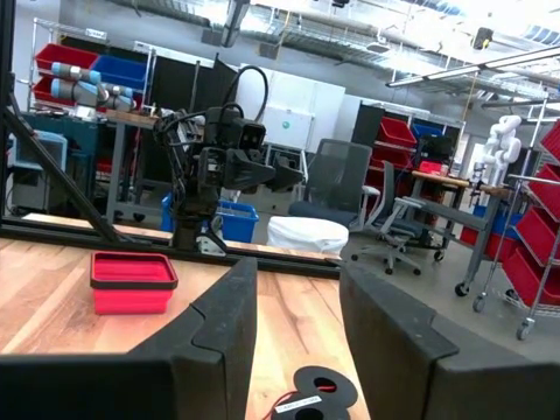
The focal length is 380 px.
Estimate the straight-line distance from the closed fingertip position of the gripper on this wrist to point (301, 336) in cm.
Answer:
47.1

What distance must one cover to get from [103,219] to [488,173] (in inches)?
128.79

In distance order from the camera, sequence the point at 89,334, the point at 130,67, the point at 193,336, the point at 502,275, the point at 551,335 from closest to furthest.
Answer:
the point at 193,336
the point at 89,334
the point at 551,335
the point at 502,275
the point at 130,67

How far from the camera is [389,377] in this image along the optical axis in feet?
0.244

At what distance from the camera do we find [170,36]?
15.732ft

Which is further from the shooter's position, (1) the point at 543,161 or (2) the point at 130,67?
(2) the point at 130,67

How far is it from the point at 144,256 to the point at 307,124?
4.058m

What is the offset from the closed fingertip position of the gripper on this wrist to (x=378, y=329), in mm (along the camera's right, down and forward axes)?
(14, 6, -30)

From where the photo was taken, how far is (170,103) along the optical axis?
3.459m

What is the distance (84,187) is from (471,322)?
2.867 metres

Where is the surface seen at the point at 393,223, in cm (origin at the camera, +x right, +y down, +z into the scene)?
(109.0, 13.0, 369.5)

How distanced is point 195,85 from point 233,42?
177.1 cm

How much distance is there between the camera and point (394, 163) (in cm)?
407.8

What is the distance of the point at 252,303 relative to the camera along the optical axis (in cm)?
8.5

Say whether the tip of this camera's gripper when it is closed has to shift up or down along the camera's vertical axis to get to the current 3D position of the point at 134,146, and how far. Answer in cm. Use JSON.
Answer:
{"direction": "up", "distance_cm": 52.7}

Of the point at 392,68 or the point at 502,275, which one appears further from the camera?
the point at 392,68

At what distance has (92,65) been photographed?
3364mm

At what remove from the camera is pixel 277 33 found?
4.882 meters

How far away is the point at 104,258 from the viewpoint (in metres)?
0.569

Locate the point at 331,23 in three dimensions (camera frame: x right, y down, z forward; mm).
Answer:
(640, -2318, 4745)

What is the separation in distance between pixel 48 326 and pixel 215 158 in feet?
1.033

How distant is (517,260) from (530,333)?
52.1cm

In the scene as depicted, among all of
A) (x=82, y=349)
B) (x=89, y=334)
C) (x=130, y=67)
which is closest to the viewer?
(x=82, y=349)

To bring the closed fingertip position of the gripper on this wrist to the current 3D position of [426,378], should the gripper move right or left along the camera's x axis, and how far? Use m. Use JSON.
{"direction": "right", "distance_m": 0.017}

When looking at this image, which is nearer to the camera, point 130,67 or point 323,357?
point 323,357

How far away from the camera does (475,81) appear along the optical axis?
5181mm

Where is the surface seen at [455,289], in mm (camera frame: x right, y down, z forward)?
(1541, 705, 3380)
